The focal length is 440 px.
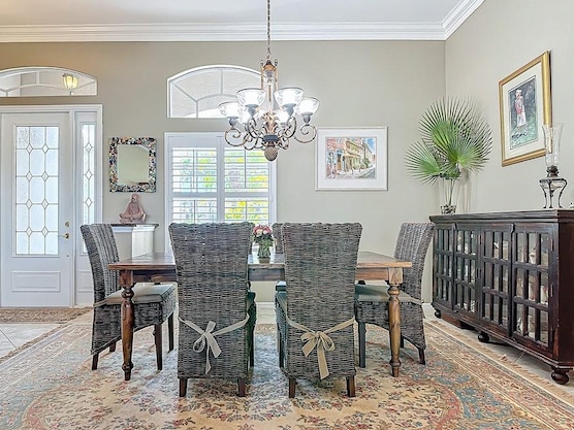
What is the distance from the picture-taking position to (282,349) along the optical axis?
297 centimetres

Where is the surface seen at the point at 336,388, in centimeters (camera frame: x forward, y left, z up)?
(259, -29, -101)

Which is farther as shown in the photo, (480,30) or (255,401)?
(480,30)

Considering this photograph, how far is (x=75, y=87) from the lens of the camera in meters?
5.02

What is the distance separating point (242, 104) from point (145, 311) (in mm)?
1523

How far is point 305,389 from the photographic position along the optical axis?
2567 mm

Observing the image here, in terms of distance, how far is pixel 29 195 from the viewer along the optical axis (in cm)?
502

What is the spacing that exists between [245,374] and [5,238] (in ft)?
13.0

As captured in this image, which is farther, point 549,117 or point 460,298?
point 460,298

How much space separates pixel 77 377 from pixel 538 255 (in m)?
2.94

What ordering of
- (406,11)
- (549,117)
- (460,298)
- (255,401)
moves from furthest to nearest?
(406,11), (460,298), (549,117), (255,401)

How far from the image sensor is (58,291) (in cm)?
498

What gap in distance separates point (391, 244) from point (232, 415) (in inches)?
126

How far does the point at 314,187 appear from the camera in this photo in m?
5.00

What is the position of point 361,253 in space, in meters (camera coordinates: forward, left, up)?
(3.59, -0.61, -0.31)

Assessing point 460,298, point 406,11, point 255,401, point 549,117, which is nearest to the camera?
point 255,401

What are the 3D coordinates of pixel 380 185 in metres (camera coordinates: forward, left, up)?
(5.00, -1.05, 0.34)

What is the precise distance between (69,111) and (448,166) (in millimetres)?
4157

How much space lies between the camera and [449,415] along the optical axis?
2.22 m

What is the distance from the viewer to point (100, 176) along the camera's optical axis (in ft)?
16.2

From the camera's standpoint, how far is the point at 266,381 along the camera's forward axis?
271 cm

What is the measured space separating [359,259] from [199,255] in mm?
1203

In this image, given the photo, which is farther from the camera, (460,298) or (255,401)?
(460,298)
